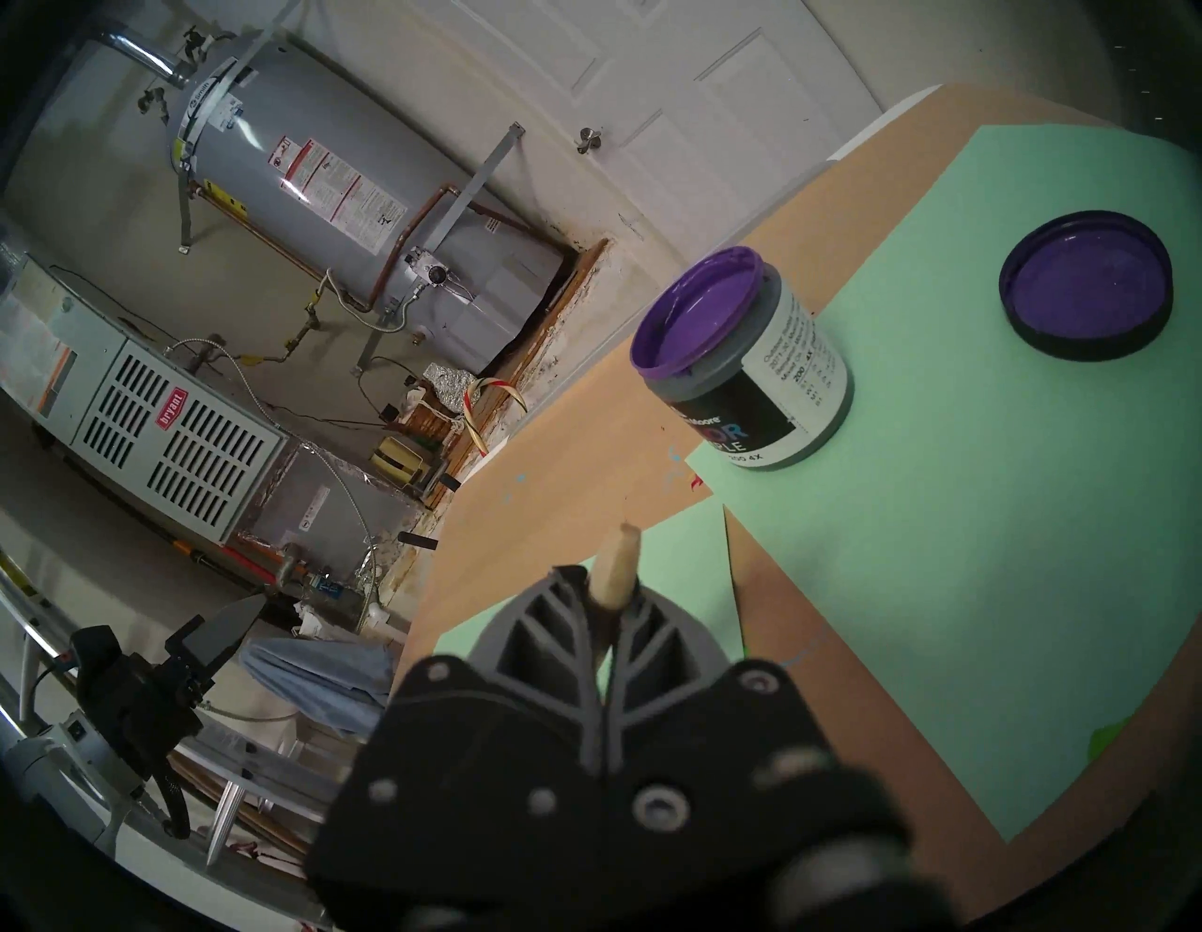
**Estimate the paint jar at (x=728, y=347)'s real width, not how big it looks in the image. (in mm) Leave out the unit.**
65

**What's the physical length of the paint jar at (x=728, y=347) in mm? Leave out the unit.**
102

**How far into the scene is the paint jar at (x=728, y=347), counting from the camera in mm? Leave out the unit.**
166

